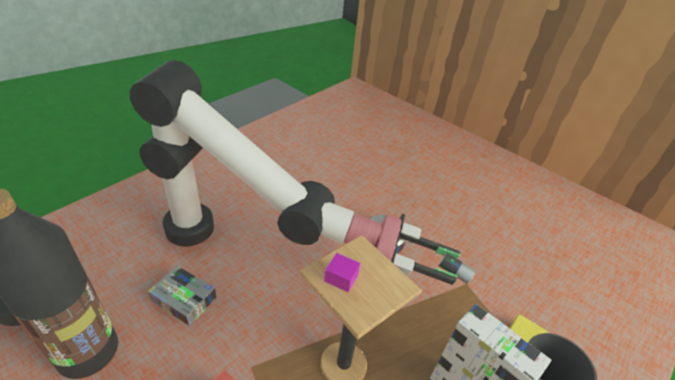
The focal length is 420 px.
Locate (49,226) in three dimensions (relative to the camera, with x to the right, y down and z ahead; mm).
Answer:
(-329, 42, 468)

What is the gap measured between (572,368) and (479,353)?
0.577 feet

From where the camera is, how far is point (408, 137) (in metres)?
1.12

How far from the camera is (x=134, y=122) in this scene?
256.3cm

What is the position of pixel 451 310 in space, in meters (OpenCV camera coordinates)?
(0.196, 0.207, 0.732)

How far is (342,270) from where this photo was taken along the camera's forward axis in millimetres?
480

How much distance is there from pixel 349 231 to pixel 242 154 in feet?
0.65

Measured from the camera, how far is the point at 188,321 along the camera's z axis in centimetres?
65.6

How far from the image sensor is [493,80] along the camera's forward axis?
105.6 cm

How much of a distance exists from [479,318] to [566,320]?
1.039 ft

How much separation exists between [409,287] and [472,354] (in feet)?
0.40

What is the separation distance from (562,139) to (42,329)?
41.80 inches

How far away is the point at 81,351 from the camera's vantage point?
555 millimetres

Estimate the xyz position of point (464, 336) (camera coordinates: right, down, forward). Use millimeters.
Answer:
(154, 178, 518)

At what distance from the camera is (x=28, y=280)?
0.45 metres

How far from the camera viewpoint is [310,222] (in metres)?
0.63

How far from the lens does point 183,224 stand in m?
0.77
